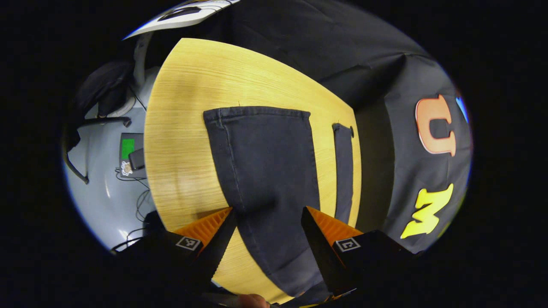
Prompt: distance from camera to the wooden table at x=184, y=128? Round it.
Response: about 10 cm

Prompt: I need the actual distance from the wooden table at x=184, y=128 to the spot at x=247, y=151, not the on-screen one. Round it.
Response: about 7 cm

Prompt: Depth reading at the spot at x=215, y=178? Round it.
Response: about 12 cm

